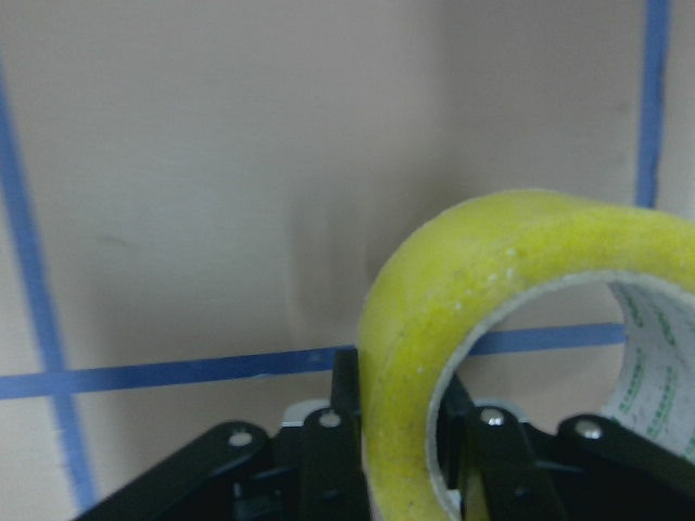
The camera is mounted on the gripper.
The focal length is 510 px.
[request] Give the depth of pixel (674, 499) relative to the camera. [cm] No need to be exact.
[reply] Its depth is about 9 centimetres.
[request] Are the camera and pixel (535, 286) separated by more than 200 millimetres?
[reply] No.
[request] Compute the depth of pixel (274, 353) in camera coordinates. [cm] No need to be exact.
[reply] About 21 centimetres from the camera.
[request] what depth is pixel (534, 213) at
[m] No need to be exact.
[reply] 0.12 metres, roughly.
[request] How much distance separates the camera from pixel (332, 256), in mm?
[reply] 198 millimetres or so.
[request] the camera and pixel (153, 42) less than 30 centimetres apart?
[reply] Yes.
